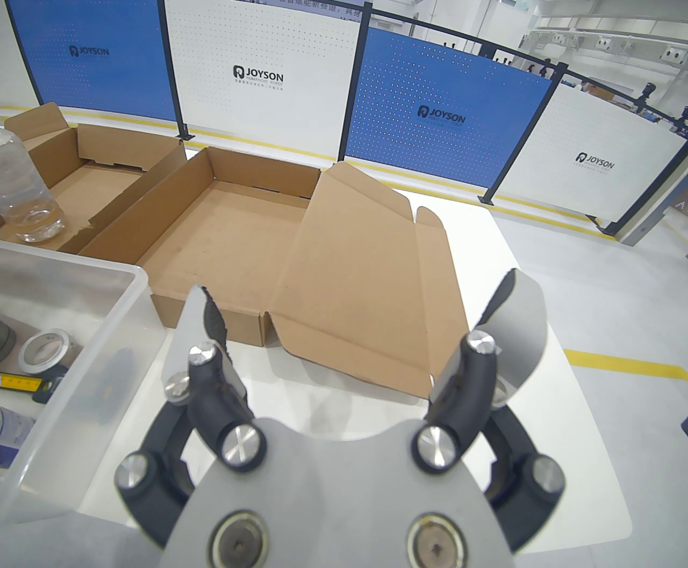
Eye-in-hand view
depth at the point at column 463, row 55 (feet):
6
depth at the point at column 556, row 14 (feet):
7
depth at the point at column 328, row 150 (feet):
8
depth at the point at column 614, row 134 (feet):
6
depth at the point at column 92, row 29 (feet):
6
